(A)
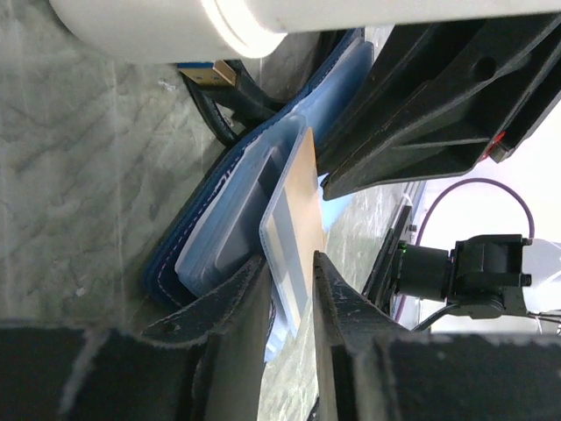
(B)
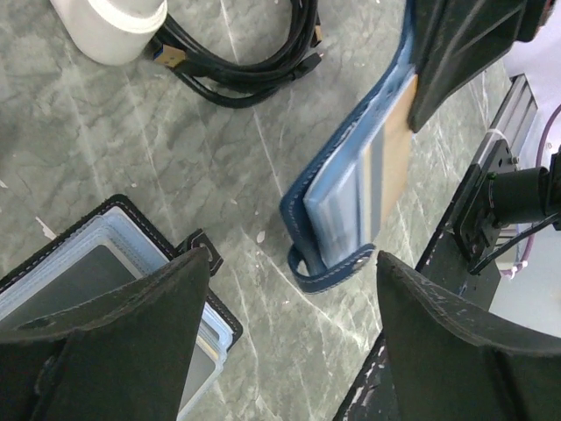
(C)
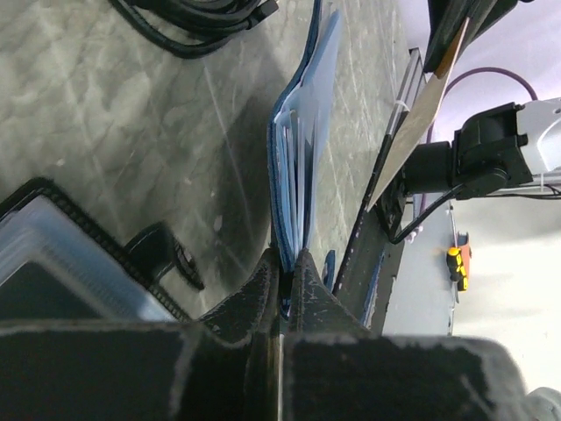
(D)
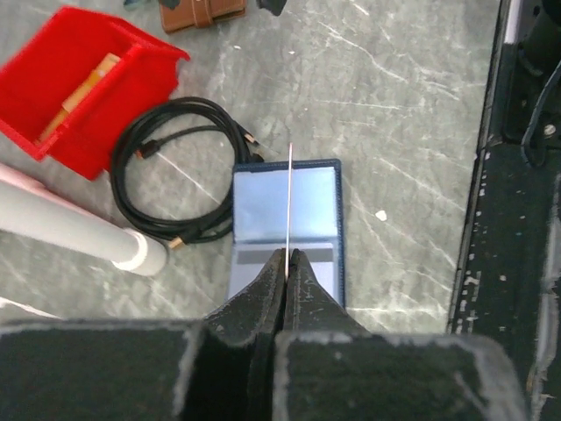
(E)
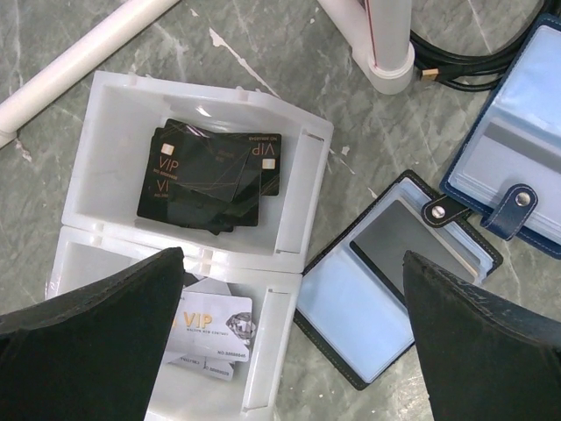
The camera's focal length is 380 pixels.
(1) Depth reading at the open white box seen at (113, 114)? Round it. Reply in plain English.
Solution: I'd say 30 cm.
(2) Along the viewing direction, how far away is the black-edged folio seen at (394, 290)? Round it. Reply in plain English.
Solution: I'd estimate 29 cm.
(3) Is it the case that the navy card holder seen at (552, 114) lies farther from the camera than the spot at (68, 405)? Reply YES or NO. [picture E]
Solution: YES
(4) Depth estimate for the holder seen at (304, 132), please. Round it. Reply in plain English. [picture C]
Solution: Roughly 15 cm from the viewpoint.
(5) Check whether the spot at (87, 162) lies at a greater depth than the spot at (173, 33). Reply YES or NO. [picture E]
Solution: NO
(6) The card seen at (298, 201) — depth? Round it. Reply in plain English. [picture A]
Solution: The card seen at (298, 201) sits about 15 cm away.
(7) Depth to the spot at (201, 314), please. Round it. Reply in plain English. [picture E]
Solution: Somewhere near 34 cm.
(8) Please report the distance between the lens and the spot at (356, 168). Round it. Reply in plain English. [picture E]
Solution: Somewhere near 32 cm.
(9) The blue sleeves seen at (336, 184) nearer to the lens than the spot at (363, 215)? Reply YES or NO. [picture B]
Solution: YES
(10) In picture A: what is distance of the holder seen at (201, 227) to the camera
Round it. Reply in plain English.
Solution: About 13 cm from the camera.
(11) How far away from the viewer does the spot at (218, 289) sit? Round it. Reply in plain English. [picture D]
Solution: Somewhere near 35 cm.
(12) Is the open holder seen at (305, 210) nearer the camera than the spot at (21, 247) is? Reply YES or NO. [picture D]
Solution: YES
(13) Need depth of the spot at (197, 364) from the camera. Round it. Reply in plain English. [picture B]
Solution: I'd say 19 cm.
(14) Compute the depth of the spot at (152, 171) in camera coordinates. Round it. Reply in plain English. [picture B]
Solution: 21 cm, roughly.
